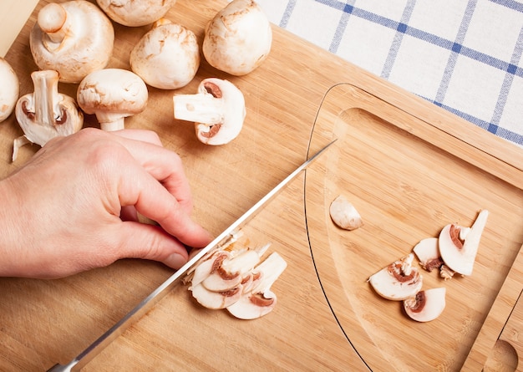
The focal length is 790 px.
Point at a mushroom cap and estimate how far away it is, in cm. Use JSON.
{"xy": [112, 94], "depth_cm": 49.0}
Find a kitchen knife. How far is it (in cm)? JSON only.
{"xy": [175, 277], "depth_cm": 47.1}
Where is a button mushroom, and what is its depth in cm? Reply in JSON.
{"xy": [46, 112], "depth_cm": 50.3}
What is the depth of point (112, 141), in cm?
46.7
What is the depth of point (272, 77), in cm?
52.5
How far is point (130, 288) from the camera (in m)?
0.496
